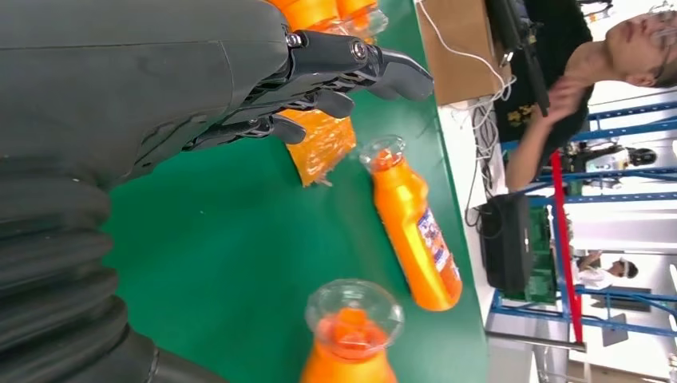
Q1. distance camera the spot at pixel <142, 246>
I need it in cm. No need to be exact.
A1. 26 cm or so.

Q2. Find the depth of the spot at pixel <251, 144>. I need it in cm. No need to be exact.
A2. About 35 cm from the camera.

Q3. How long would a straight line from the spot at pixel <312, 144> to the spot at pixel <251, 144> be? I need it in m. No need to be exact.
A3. My estimate is 0.08 m.

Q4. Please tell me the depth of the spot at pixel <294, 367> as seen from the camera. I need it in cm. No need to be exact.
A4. About 37 cm.

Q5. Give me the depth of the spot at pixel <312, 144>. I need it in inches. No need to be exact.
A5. Depth: 16 in.

